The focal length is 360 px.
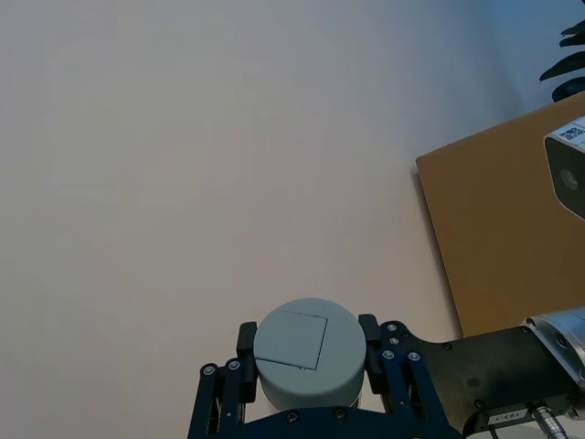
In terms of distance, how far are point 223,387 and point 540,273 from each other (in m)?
0.717

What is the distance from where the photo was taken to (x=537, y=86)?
1.461 m

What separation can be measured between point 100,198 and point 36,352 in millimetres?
167

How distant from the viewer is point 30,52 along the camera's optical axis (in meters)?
0.386

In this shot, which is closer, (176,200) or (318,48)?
(176,200)

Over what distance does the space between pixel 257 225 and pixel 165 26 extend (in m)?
0.305

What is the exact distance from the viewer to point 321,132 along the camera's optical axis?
0.660 metres

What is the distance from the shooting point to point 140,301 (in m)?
0.416

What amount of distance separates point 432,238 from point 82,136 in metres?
0.752

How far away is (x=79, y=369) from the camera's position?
1.192 ft

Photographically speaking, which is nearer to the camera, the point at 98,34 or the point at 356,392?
the point at 356,392

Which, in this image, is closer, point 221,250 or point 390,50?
point 221,250

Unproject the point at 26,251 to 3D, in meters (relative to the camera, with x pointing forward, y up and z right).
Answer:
(0.357, -0.037, -0.268)

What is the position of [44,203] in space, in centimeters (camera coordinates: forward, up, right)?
(37.5, 1.1, -26.2)

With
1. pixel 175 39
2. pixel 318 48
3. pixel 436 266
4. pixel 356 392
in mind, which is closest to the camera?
pixel 356 392

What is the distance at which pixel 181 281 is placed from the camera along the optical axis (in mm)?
452

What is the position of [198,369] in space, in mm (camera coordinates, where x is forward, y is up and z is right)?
(441, -192, -117)

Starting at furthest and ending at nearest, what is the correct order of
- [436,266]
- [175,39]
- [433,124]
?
[433,124]
[436,266]
[175,39]

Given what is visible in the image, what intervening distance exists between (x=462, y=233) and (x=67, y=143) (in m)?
0.717

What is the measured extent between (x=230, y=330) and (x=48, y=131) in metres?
0.320

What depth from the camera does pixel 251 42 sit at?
57.9 centimetres

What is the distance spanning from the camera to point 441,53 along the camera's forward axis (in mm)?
1099

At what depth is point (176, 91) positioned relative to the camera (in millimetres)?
491
